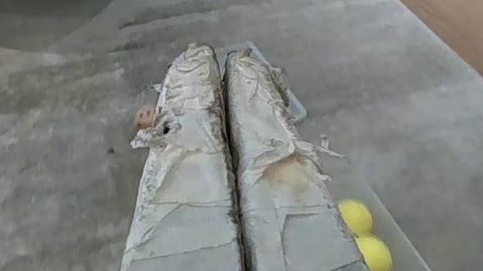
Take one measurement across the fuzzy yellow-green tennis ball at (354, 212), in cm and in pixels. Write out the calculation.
True span ~ 5.6 cm
Edges: (348, 200), (365, 234)
Span in pixels = sqrt((365 - 348)**2 + (234 - 200)**2) = 38 px
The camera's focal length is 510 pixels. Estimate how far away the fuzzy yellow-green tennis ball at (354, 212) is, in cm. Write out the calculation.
Depth = focal length * true span / span in pixels = 510 * 5.6 / 38 = 75.2 cm
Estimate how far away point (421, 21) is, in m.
1.268
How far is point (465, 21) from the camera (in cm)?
126.3
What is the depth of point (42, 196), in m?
0.921
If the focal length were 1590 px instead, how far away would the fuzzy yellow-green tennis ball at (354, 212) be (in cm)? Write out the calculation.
Depth = focal length * true span / span in pixels = 1590 * 5.6 / 38 = 234.3 cm
